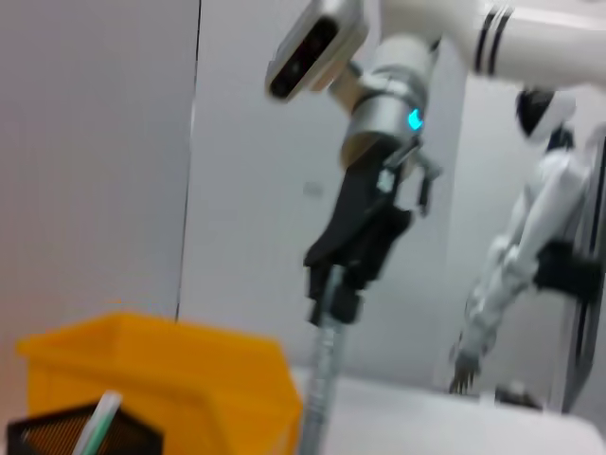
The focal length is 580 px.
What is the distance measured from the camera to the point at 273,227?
86.8 centimetres

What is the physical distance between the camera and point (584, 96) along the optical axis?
7.576ft

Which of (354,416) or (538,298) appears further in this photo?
(538,298)

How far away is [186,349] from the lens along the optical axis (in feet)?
1.899

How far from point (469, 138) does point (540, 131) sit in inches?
18.61

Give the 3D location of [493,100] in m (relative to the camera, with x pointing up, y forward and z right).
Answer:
(0.524, 2.345, 0.795)

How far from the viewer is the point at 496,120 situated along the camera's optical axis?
2353 millimetres

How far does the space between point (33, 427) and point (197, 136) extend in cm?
56.1

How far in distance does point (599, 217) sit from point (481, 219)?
0.573m

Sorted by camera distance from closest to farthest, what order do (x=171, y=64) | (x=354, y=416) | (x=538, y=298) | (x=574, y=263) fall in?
(x=354, y=416) → (x=171, y=64) → (x=574, y=263) → (x=538, y=298)

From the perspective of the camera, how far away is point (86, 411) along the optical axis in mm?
406

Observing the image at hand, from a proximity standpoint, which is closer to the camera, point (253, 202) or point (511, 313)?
point (253, 202)

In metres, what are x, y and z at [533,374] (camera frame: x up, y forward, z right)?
(-0.593, 2.378, 0.967)

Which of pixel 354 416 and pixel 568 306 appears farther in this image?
pixel 568 306

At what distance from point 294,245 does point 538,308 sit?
1.817 m

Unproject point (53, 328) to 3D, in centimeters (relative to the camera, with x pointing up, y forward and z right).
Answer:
(-10.4, 61.3, -25.6)

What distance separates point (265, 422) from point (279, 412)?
0.056ft

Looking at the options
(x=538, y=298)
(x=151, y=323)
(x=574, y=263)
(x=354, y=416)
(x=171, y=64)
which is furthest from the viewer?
(x=538, y=298)

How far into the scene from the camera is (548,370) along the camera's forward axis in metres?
2.361

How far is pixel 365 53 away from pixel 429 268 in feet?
1.057

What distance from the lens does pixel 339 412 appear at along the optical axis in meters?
0.711

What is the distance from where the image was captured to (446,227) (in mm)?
828

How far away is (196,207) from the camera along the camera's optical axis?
2.903ft
